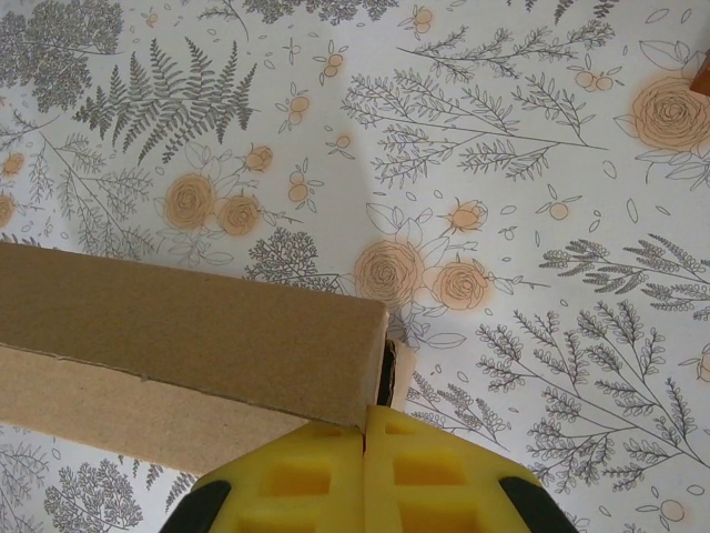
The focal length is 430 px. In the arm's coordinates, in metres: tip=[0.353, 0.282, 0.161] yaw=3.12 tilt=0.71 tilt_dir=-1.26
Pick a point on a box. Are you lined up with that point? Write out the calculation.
Box: at (171, 366)
Spot straight below the gripper: (435, 392)
Gap right in the picture ≈ -0.036 m
Gap up in the picture ≈ 0.014 m
Picture right, in the arm's axes = (cos(yaw), sin(yaw)) = (cos(3.12), sin(3.12)) = (-1.000, 0.022)
Picture up, in the arm's axes = (-sin(yaw), cos(yaw)) = (-0.022, -1.000)
Move = gap right × picture right + gap up × picture up = -0.036 × (-1.000, 0.022) + 0.014 × (-0.022, -1.000) = (0.036, -0.015) m
Goal = tip + move = (0.353, 0.282) + (0.036, -0.015) = (0.389, 0.267) m
Length of the move = √(0.036² + (-0.015)²) = 0.039 m
Lined up (within 0.02 m)? 0.039 ≥ 0.02, so no
